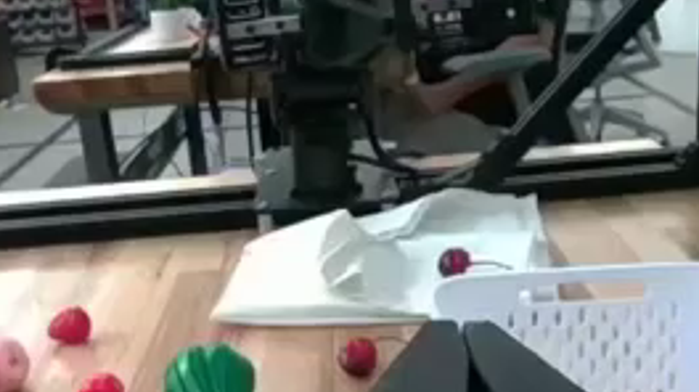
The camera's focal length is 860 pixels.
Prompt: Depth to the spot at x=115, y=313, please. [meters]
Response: 0.612 m.

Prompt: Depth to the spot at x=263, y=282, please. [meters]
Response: 0.609 m.

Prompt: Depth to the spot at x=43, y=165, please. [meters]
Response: 4.170 m.

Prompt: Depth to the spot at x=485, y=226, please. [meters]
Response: 0.695 m.

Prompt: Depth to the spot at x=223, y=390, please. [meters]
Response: 0.432 m.

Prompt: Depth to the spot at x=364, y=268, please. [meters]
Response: 0.589 m.

